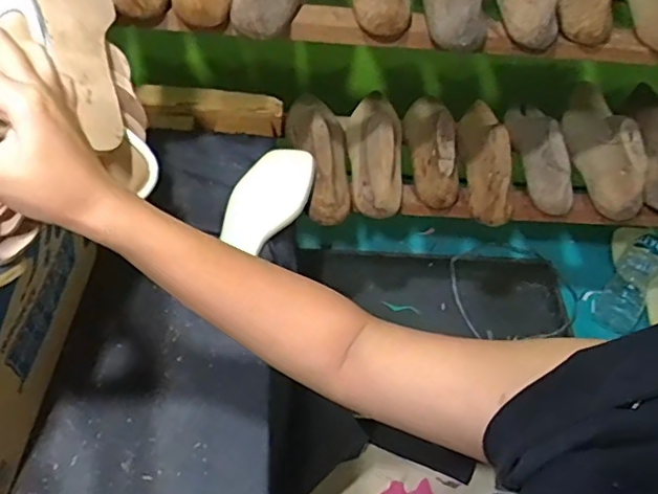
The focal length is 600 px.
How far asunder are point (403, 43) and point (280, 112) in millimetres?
265

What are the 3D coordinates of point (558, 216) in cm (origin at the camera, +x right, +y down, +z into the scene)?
(29.5, -4.0, 77.0)

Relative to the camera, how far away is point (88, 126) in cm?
46.0

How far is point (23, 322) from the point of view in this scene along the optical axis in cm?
46.4

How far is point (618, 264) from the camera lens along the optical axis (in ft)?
3.329

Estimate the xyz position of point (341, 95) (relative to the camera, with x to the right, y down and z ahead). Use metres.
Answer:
(0.021, -0.268, 1.062)

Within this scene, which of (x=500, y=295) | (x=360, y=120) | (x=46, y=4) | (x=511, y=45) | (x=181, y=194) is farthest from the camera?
(x=500, y=295)

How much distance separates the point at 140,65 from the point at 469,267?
64.6cm

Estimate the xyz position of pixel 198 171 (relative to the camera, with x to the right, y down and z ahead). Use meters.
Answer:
(-0.164, -0.095, 0.755)

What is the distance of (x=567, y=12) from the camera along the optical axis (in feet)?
1.966

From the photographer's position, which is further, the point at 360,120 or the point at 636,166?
the point at 360,120

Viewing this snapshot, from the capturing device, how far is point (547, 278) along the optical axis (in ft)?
3.275

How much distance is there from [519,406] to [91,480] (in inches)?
14.51

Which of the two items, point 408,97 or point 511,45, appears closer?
point 511,45

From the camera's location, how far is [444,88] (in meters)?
1.024

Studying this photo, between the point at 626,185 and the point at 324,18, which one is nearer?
the point at 324,18

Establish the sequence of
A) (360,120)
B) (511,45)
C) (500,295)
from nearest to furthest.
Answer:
1. (511,45)
2. (360,120)
3. (500,295)

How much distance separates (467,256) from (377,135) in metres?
0.354

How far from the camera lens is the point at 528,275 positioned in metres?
1.003

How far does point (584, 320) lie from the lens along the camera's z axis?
3.068ft

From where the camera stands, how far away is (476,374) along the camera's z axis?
1.122 ft

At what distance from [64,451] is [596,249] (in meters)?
0.891

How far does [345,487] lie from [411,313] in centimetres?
57.2
